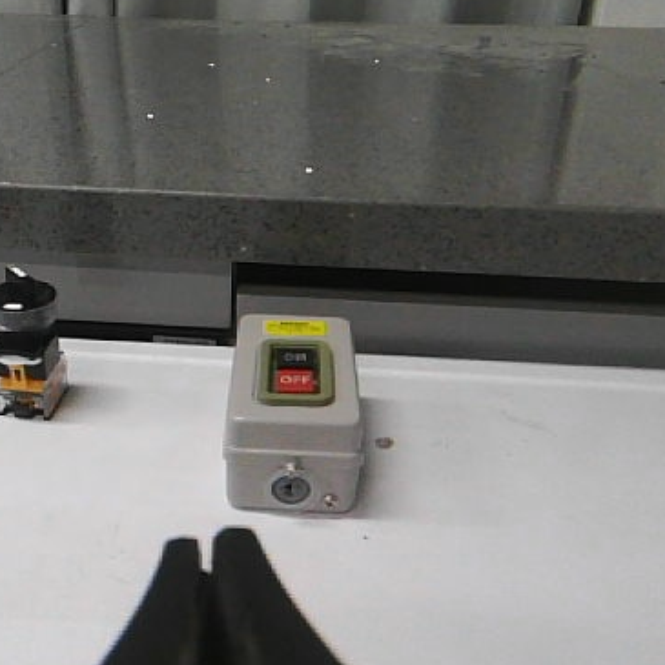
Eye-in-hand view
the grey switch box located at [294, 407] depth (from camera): 38.1 centimeters
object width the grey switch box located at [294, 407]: 5.5 centimeters
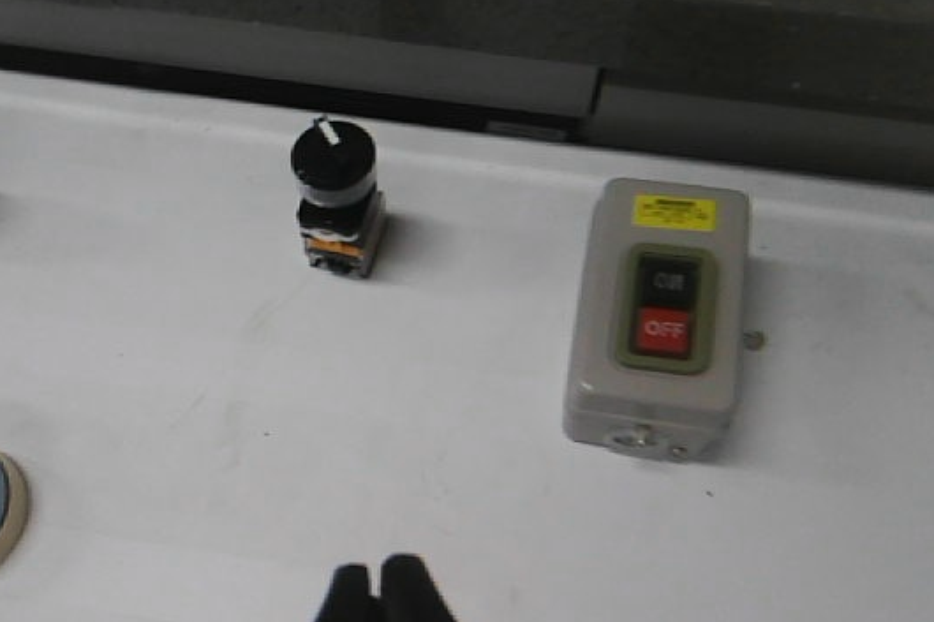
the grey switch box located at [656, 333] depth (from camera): 31.7 centimeters
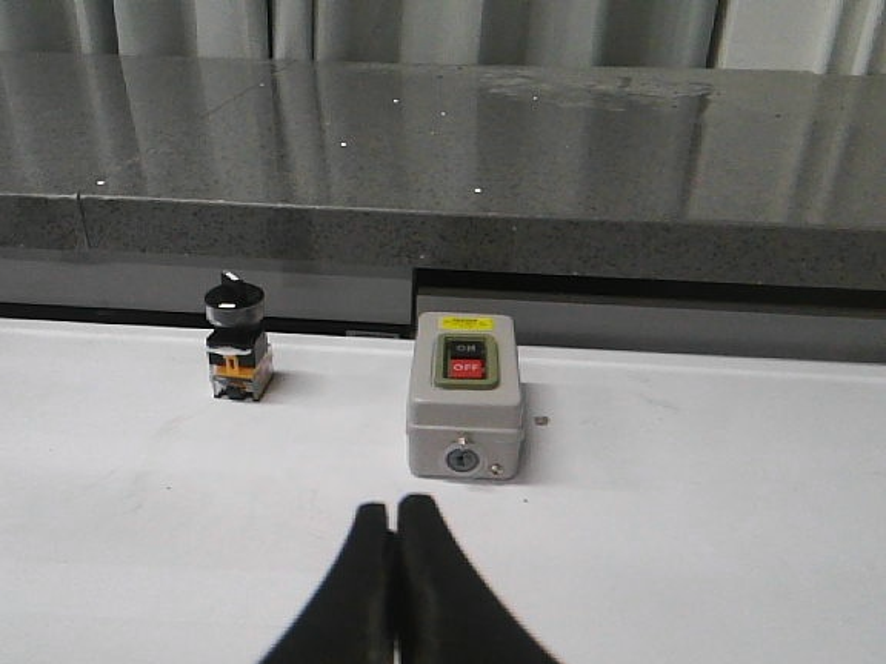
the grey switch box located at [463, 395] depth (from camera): 37.5 centimeters
